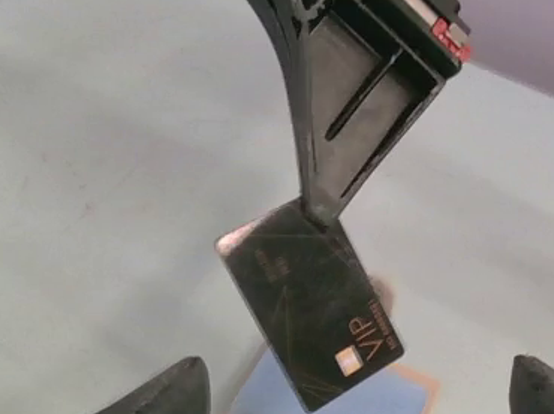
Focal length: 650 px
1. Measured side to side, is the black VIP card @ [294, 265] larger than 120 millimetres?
no
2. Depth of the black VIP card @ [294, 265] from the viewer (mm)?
around 273 millimetres
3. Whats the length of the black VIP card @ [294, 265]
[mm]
around 83 millimetres
